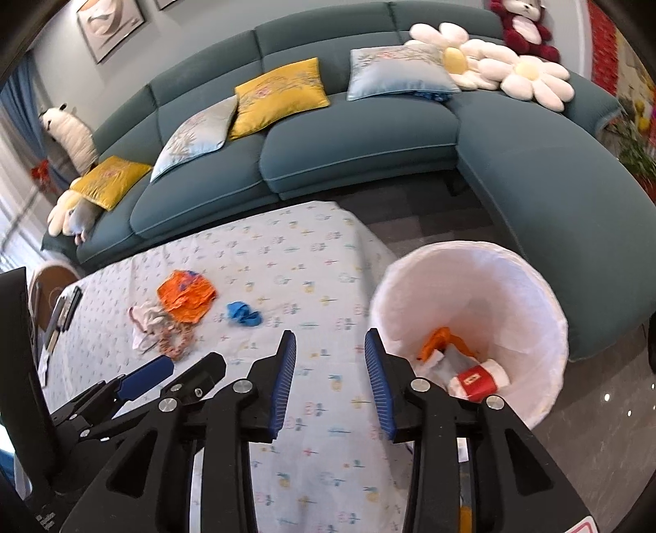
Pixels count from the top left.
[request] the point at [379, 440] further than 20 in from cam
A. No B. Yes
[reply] A
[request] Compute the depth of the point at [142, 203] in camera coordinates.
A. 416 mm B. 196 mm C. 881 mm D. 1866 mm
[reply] C
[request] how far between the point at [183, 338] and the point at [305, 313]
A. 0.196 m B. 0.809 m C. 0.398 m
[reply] A
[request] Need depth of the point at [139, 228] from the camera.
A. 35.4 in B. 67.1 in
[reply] A
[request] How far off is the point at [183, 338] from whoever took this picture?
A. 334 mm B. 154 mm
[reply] A
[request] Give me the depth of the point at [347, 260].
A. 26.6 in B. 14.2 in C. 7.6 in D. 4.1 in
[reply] B
